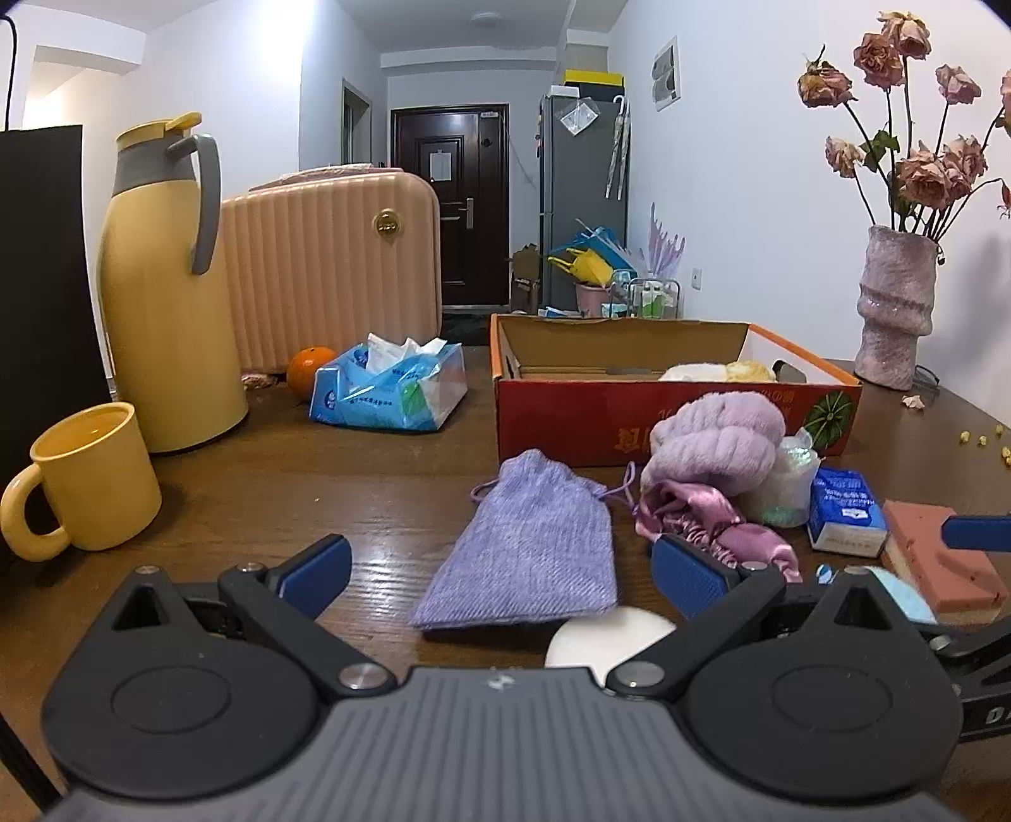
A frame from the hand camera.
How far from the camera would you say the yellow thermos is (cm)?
around 31.6 cm
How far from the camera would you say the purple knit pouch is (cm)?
around 20.4 cm
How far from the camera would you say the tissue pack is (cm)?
around 40.2 cm
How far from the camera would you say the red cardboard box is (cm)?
around 32.9 cm
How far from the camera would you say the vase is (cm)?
around 49.3 cm
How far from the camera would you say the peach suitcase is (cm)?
around 48.4 cm
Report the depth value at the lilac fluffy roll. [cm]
around 23.8 cm
